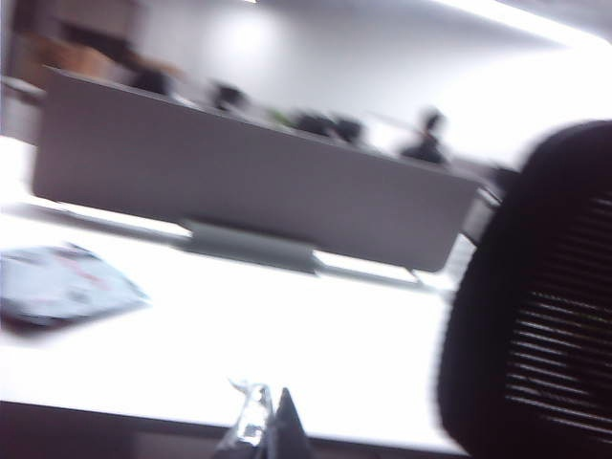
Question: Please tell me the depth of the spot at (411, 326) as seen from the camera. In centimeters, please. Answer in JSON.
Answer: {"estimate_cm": 100.1}

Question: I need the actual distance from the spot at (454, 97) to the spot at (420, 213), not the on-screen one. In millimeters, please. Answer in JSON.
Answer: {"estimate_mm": 3810}

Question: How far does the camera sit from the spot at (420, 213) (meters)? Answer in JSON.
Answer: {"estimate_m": 1.236}

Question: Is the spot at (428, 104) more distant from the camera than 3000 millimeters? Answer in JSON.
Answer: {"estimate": true}

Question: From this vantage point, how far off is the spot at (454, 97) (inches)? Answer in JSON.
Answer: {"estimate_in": 180.9}

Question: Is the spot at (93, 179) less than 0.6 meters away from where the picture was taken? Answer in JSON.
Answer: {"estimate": false}

